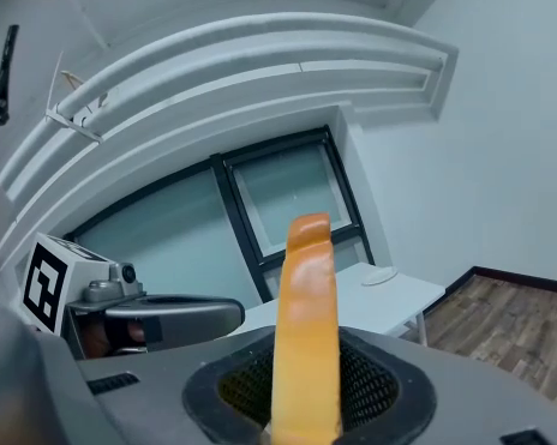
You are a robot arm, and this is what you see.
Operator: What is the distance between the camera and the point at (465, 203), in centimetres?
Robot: I'd say 113cm.
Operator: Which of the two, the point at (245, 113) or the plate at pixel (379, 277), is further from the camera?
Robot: Probably the point at (245, 113).
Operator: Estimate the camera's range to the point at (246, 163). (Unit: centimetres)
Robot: The point at (246, 163) sits about 141cm away.
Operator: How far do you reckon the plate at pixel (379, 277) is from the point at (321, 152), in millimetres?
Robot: About 1123mm apart.
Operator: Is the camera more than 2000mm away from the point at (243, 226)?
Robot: No
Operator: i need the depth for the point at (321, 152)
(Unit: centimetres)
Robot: About 144cm.
